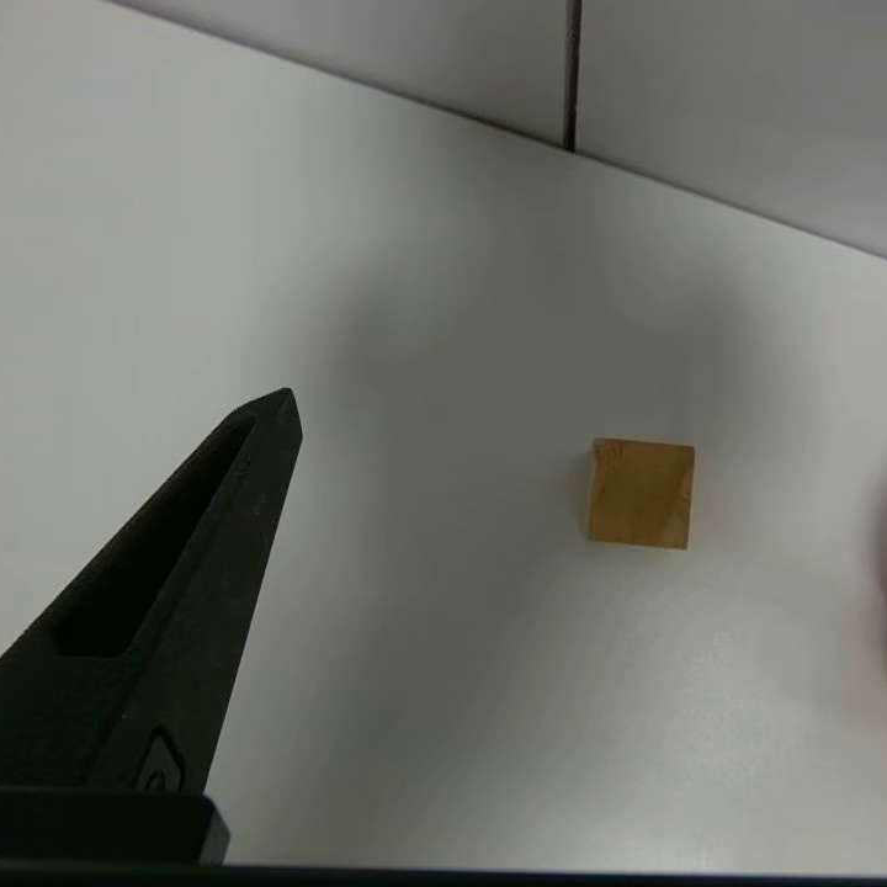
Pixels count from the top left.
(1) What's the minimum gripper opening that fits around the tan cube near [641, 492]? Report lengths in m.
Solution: About 0.026m.
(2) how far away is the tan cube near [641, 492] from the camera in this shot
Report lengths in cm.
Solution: About 19.9cm.
